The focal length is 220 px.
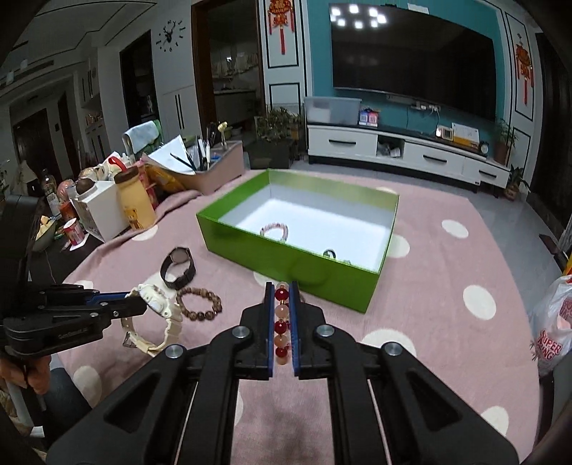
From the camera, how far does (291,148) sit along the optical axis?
73.10 inches

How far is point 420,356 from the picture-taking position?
187mm

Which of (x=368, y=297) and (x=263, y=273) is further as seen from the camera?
(x=263, y=273)

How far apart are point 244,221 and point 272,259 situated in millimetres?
173

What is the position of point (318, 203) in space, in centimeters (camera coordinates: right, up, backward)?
(7.3, 5.8, -44.1)

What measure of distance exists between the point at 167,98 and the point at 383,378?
335.7cm

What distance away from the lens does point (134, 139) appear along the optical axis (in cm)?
53.0

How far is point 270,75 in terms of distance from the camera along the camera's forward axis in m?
1.81

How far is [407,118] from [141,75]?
14.150 feet

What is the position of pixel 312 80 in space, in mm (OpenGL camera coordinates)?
(281, 1450, -1735)

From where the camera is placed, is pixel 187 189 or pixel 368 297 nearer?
pixel 368 297

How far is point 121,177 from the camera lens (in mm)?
363

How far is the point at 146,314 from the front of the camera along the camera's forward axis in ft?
0.84

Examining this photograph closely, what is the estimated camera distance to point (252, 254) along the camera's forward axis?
300 mm

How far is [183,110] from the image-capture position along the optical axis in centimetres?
236.4

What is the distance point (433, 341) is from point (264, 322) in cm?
24.3

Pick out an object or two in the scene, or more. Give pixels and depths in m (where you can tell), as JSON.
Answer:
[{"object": "green box", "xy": [286, 261], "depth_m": 0.269}, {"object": "pink bead bracelet", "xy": [274, 231]}]

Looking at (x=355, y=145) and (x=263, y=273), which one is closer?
(x=263, y=273)
